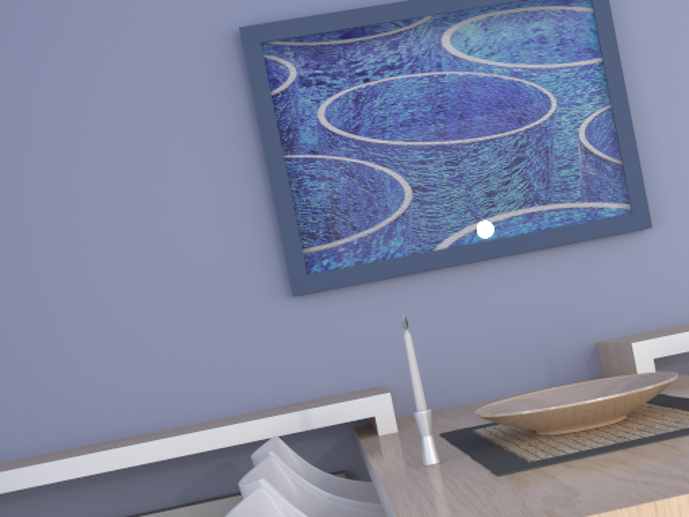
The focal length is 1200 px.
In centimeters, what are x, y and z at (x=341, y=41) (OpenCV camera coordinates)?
(-1, -72, 407)

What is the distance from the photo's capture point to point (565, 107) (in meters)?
4.08

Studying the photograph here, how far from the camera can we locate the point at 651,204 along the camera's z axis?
163 inches

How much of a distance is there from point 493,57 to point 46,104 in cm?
148

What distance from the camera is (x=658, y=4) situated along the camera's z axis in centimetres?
418

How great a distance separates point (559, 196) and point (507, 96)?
0.38 meters

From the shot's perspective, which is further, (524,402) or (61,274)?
(61,274)

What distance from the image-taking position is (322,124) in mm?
4049

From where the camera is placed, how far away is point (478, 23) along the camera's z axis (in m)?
4.09

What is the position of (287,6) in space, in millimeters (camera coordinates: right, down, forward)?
(-187, -846, 4137)

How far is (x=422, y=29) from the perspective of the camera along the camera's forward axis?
13.4 feet

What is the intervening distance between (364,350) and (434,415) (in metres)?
0.34

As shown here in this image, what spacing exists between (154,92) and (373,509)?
5.74ft

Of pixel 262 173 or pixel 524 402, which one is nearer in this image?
pixel 524 402

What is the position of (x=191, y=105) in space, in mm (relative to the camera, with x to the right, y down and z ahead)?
(-503, -504, 4107)

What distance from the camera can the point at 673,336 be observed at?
12.0 feet

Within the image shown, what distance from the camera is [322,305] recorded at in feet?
13.4

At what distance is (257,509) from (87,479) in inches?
74.7

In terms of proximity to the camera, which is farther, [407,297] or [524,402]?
[407,297]

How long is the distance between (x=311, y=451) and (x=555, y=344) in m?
0.91

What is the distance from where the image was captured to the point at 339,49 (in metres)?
4.07
